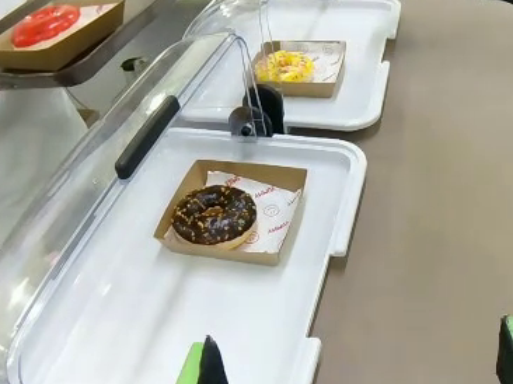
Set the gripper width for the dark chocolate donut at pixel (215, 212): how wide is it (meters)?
0.093 meters
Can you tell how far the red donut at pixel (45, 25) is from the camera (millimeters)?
485 millimeters
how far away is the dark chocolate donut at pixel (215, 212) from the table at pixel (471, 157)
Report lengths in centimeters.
32.9 centimeters
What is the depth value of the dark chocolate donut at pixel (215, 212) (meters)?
0.543 meters
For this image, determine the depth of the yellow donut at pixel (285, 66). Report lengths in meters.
0.764 meters
